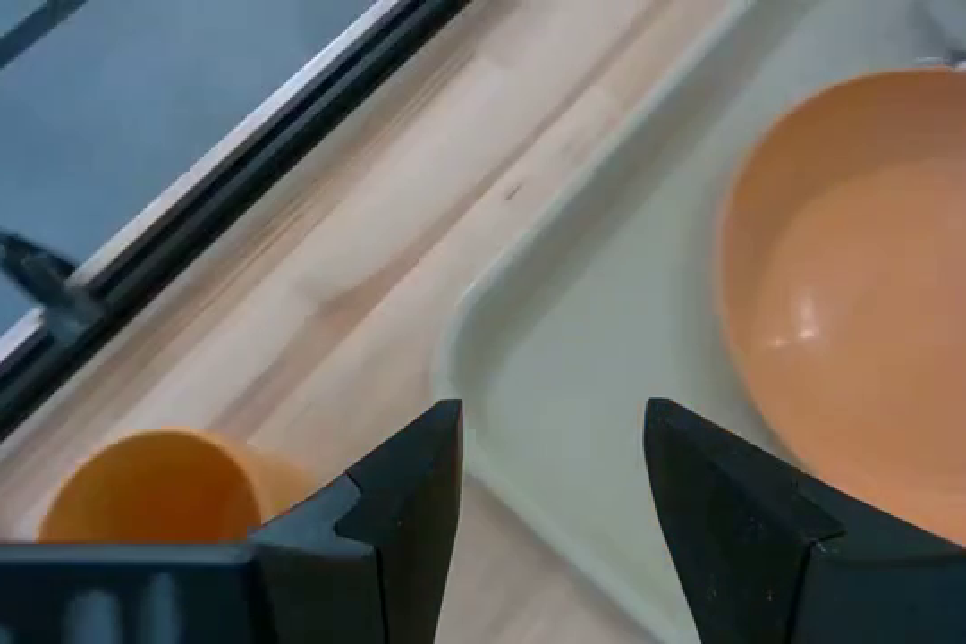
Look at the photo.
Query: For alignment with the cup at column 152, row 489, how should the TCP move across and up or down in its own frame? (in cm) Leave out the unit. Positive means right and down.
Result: [-15.0, 8.1]
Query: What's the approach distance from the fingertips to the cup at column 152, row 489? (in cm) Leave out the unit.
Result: 9.3
